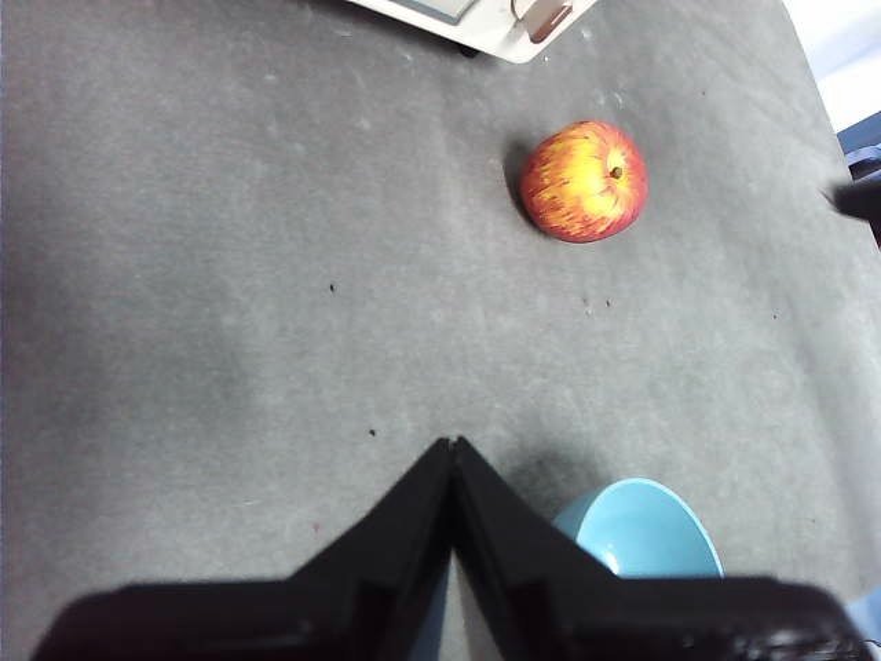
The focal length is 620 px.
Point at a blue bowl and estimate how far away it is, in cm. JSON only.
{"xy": [631, 523], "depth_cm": 34.4}
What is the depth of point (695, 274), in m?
0.526
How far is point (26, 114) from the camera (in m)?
0.245
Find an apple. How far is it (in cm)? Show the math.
Pixel: (582, 179)
Edges: (528, 211), (640, 155)
Size in pixels = sqrt((640 - 528)^2 + (211 - 155)^2) = 125 px
Real size: about 8.2 cm
Distance = focal length * real size / size in pixels = 620 * 8.2 / 125 = 40.7 cm
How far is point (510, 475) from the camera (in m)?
0.336
